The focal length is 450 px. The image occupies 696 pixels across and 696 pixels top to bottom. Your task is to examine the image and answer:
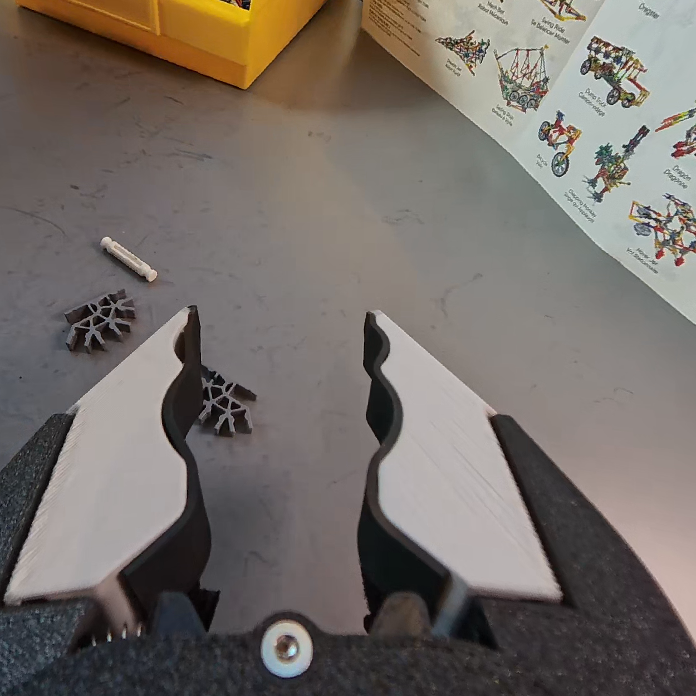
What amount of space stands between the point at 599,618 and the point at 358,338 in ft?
0.55

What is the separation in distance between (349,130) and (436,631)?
12.42 inches

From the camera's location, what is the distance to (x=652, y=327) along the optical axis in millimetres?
281

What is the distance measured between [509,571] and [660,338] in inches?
10.19

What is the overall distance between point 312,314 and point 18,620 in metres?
0.18

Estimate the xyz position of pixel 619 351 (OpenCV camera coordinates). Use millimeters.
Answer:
(141, 3, 264)

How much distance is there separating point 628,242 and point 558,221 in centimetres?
4.1

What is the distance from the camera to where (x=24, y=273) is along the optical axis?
0.19 meters

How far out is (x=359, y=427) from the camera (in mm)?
197

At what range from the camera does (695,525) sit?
0.22 metres

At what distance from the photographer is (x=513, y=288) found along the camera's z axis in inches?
10.66

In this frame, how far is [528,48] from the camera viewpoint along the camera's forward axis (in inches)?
12.07

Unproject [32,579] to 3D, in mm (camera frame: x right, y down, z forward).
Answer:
(-44, 32, 56)

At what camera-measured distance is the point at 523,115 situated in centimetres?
32.8

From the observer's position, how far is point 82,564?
0.192ft

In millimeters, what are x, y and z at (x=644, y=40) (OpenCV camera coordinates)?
(148, -157, 261)

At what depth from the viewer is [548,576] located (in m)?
0.07
